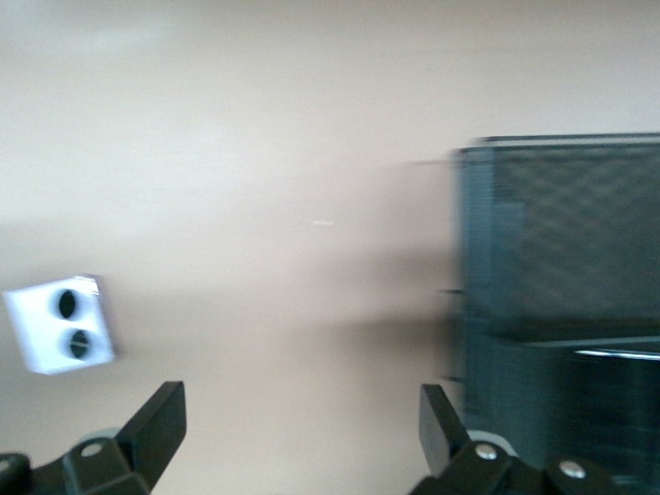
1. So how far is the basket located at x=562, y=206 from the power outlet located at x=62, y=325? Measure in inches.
19.9 in.
